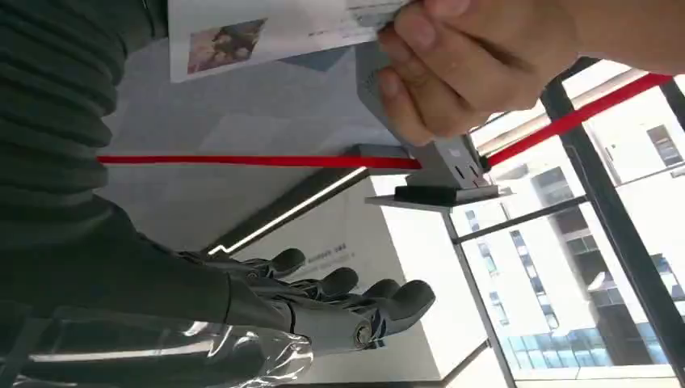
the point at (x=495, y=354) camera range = 336 centimetres
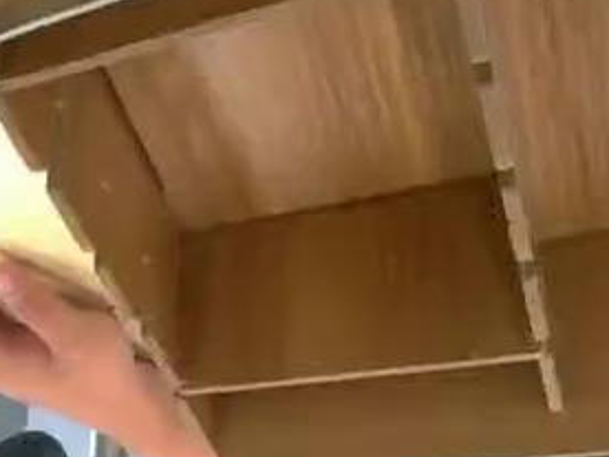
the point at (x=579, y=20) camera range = 23 centimetres
